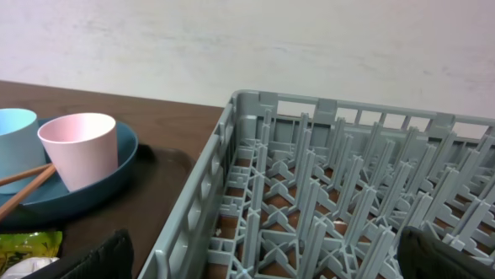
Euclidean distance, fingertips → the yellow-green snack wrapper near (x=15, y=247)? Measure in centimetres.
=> Around 28.2 centimetres, I'd say.
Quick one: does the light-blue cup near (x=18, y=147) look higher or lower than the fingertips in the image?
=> In the image, the light-blue cup near (x=18, y=147) appears higher than the fingertips.
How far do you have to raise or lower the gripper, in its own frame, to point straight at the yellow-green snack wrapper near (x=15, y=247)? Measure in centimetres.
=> It's 11.6 centimetres down.
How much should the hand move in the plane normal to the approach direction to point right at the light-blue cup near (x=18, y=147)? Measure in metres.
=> Move the gripper 0.263 metres to the left and 0.048 metres down.
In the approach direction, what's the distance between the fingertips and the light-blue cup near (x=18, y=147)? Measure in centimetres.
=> 19.4 centimetres or so.
